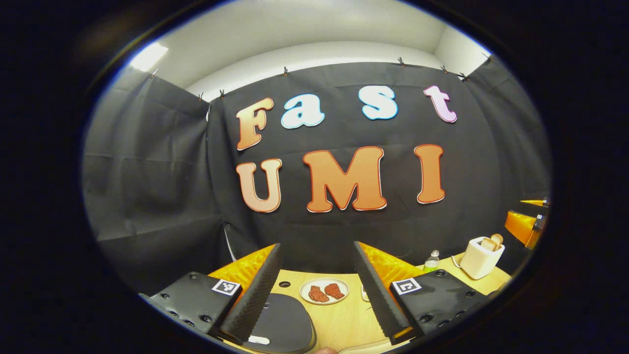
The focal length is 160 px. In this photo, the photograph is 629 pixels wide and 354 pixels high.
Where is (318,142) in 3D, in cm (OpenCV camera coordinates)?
(1.7, -19.8, 71.2)

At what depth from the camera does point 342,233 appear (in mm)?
672

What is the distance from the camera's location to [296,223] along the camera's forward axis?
0.761 m

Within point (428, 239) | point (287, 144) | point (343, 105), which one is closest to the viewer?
point (428, 239)

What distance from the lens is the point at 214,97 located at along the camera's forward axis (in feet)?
3.294

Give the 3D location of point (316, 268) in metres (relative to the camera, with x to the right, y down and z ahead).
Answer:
(0.012, 0.539, 0.726)

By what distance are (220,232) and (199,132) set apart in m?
0.847

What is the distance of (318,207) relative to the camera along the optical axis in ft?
2.331

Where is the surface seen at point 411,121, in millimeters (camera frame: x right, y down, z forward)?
(422, -293, 547)

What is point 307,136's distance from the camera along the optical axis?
73.3 centimetres

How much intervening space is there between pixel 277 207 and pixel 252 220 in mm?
236

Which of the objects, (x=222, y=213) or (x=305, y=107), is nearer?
(x=305, y=107)

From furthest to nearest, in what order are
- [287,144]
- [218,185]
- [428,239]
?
1. [218,185]
2. [287,144]
3. [428,239]

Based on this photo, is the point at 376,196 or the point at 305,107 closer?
the point at 376,196

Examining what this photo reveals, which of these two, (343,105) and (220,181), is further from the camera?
(220,181)

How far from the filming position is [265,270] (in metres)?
0.093

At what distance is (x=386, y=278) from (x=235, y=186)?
105.6 centimetres

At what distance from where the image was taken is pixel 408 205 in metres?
0.559

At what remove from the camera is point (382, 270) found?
0.087 metres

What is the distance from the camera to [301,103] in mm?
748

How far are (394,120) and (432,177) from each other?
1.039 feet

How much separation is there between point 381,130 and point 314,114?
337 millimetres

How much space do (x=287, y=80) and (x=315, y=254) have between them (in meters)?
1.156
